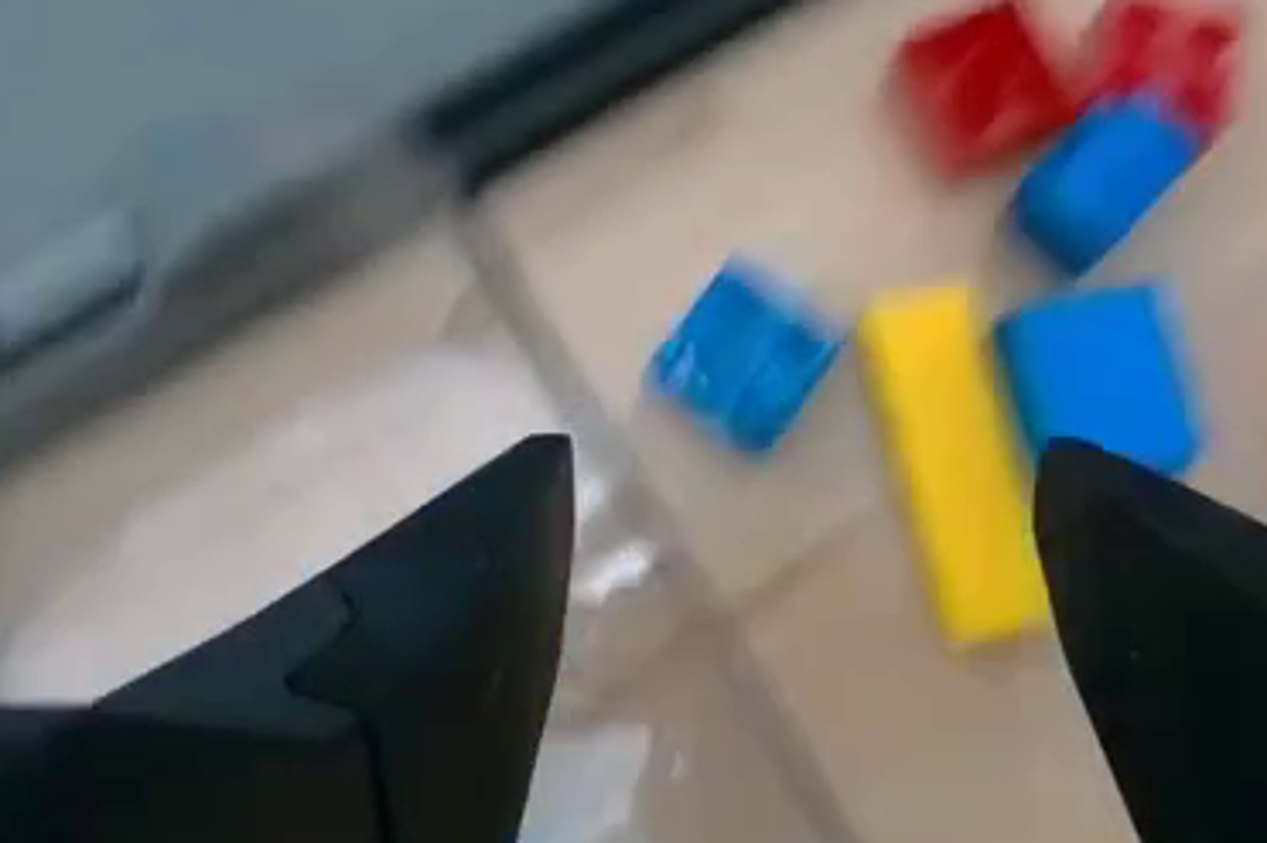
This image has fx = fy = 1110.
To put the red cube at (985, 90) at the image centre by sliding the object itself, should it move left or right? left
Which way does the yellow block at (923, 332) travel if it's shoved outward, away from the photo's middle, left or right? right
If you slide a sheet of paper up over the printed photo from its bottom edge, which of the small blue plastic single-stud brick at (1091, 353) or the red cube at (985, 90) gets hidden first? the small blue plastic single-stud brick
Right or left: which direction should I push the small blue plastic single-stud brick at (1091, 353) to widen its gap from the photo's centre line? right
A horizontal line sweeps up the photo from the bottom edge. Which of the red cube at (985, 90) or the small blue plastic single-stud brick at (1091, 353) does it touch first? the small blue plastic single-stud brick
